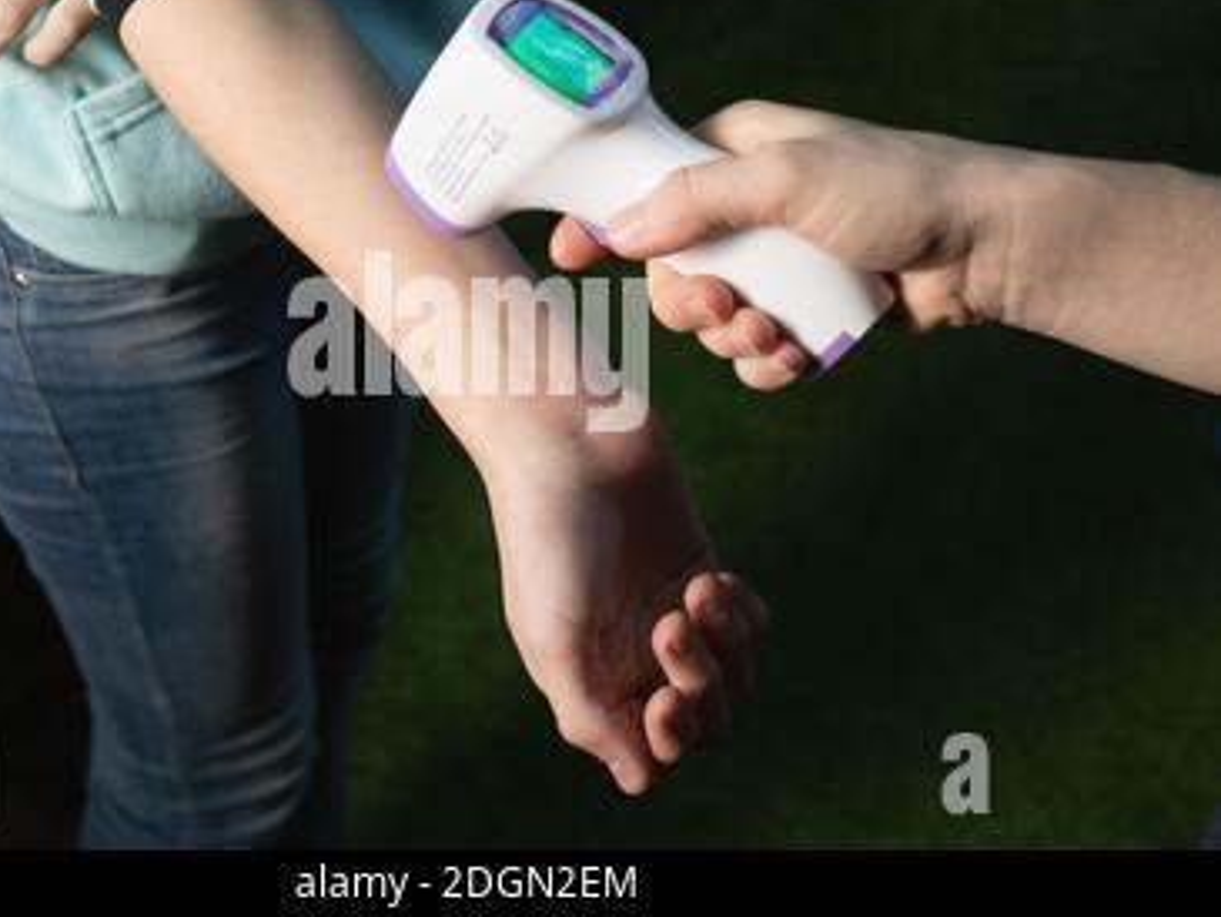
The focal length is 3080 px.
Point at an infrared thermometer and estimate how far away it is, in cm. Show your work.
Location: (597, 155)
Endpoints: (436, 68), (871, 322)
Size in the image = √((871 − 436)² + (322 − 68)²) = 504 px
Real size ≈ 14.5 cm
Distance from the camera = focal length × real size ÷ size in the image = 3080 × 14.5 ÷ 504 = 88.6 cm
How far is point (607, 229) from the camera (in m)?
0.917
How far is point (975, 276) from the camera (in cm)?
92.8
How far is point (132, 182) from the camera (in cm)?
95.9
